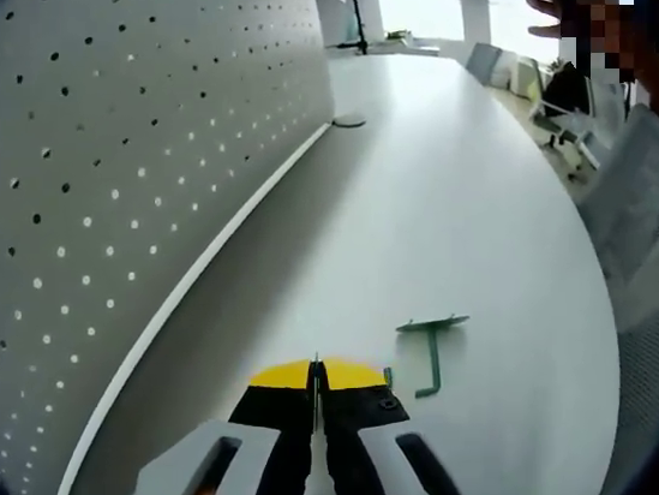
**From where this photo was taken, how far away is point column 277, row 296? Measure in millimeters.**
Approximately 177 mm.

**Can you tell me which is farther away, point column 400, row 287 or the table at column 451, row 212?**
The table at column 451, row 212 sits farther back.

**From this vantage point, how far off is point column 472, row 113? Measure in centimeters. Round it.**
It's about 40 cm away.

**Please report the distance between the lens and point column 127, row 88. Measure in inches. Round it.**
Approximately 4 in.

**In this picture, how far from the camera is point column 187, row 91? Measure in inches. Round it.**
Roughly 6 in from the viewpoint.

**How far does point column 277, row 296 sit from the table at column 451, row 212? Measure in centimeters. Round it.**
17 cm

